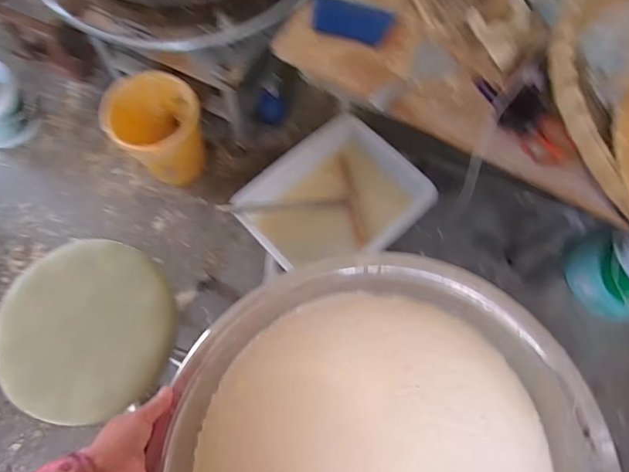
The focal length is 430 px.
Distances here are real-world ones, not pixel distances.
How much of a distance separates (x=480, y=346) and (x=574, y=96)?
0.366m

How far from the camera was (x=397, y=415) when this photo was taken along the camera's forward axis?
60.6 cm

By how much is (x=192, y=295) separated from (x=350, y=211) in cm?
50.7

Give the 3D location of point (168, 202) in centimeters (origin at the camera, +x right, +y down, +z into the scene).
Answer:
(-44.9, -10.5, 132.9)

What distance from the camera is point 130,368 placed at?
760mm

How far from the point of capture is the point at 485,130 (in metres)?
0.796

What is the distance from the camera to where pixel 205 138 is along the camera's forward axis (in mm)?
1334

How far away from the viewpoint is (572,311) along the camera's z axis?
1274mm

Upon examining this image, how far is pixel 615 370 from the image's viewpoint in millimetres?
1192

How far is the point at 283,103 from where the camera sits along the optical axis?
4.439 ft

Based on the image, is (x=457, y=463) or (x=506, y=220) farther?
(x=506, y=220)

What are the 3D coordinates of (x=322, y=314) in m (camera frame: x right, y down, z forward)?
(0.012, 0.115, 0.639)

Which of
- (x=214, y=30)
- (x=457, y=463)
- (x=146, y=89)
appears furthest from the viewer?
(x=146, y=89)

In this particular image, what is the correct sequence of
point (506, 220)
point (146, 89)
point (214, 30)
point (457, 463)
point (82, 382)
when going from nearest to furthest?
point (457, 463) → point (82, 382) → point (214, 30) → point (146, 89) → point (506, 220)

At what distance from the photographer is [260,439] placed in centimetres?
59.7

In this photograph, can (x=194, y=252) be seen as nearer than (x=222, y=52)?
No

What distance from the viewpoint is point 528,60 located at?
33.07 inches

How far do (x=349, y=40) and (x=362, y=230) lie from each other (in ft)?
1.281

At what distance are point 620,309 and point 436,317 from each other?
2.704 ft

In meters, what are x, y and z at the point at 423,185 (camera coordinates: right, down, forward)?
(0.229, -0.107, 0.919)

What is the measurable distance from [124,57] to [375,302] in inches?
42.31

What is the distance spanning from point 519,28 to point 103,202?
1187 millimetres

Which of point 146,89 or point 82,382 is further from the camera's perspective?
point 146,89
